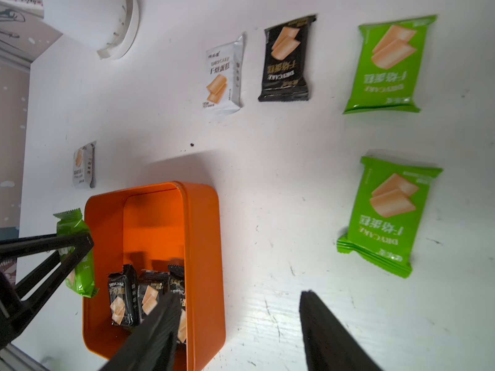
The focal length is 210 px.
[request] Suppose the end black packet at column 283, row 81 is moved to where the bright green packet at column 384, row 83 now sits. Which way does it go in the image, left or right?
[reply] right
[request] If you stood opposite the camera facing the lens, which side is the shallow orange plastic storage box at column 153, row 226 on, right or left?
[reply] right
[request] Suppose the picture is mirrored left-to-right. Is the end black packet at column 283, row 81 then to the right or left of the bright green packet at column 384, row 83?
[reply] right
